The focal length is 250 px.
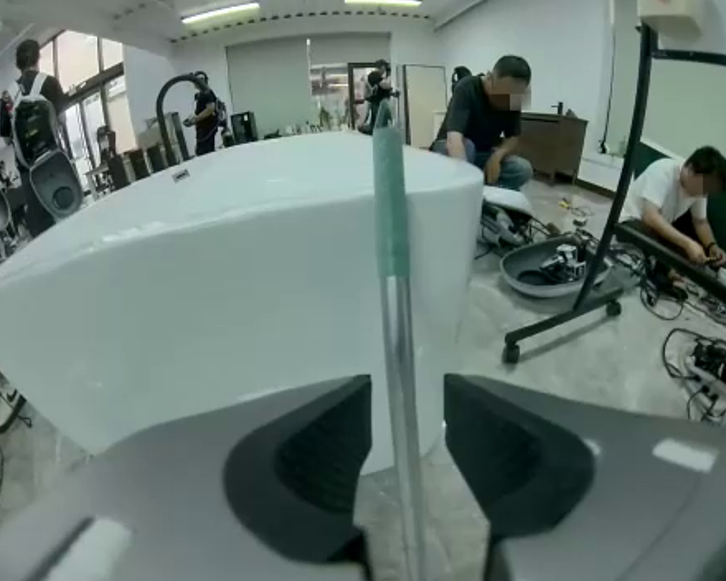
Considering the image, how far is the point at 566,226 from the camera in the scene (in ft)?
3.957

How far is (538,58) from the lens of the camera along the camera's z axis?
66.29 inches

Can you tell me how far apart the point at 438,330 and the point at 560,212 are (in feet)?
6.153

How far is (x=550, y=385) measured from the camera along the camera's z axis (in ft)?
1.723

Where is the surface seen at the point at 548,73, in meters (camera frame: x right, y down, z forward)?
(2.008, -2.456, 1.666)

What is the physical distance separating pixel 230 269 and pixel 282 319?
0.175 ft

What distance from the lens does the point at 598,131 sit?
1.458m

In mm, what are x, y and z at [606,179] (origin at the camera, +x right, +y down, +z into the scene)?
(2364, -1062, 1564)

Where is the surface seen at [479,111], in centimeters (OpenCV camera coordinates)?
(53.5, -86.6, 92.1)

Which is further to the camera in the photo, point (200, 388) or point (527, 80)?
point (527, 80)

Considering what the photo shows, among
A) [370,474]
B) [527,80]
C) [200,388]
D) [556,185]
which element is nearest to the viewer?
[200,388]

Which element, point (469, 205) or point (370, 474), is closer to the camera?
point (469, 205)

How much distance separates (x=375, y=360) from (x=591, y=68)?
3.271 meters

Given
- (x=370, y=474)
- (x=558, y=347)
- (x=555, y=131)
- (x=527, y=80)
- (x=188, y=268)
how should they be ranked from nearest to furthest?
(x=188, y=268) → (x=370, y=474) → (x=558, y=347) → (x=527, y=80) → (x=555, y=131)

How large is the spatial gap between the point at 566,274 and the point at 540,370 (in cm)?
44.9

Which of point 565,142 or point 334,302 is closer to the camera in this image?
point 334,302

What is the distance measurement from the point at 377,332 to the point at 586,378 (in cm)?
68.8

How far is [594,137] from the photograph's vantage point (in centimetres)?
152.5

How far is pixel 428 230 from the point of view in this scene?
0.172 metres

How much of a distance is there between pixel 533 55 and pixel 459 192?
364.9 centimetres

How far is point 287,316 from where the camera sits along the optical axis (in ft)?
0.626

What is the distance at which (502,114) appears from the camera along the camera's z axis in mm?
927

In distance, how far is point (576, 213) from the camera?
1341 mm
